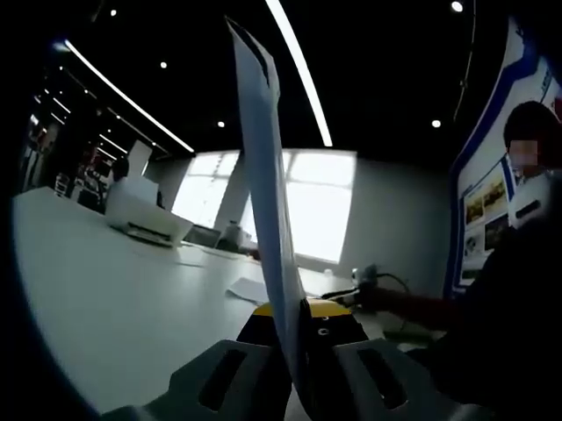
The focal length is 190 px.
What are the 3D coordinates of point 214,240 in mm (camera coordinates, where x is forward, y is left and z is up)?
(1695, 810, -294)

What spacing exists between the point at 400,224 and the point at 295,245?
151.2cm

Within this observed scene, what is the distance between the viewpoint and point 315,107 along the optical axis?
6.447ft

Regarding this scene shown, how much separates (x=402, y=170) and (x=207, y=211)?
360.7 centimetres

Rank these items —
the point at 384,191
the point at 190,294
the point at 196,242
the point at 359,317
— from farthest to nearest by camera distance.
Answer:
the point at 384,191 > the point at 196,242 > the point at 359,317 > the point at 190,294

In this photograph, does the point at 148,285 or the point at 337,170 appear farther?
the point at 337,170

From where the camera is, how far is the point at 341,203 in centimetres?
262.2

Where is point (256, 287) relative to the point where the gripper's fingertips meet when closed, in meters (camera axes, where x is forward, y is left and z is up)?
(0.413, 0.121, -0.188)

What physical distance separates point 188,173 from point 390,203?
14.999 ft

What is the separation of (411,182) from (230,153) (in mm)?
3634

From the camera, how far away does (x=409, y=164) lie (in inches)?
96.85

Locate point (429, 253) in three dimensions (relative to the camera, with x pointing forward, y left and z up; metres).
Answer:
(1.951, -1.773, -0.570)

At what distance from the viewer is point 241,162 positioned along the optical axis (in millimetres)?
3611

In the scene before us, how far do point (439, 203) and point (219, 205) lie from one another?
3781mm

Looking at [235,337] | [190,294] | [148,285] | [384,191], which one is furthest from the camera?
[384,191]

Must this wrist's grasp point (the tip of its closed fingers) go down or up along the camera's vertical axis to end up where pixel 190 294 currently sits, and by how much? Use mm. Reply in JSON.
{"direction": "down", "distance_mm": 106}

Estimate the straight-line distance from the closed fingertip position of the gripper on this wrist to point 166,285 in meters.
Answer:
0.29

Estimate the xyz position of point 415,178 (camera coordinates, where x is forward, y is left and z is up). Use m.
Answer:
(2.356, -1.805, 0.494)

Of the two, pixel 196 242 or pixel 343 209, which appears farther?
pixel 343 209

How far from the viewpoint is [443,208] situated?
2.06 metres

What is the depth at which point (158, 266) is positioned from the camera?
1.148 feet

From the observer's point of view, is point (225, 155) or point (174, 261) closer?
point (174, 261)

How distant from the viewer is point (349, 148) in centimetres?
289.6

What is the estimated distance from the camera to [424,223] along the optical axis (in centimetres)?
210.9

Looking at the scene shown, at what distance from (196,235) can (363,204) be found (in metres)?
2.16

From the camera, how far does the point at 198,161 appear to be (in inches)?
164.58

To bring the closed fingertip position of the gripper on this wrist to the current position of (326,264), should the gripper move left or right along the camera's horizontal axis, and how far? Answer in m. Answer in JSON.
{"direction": "right", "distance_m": 0.400}
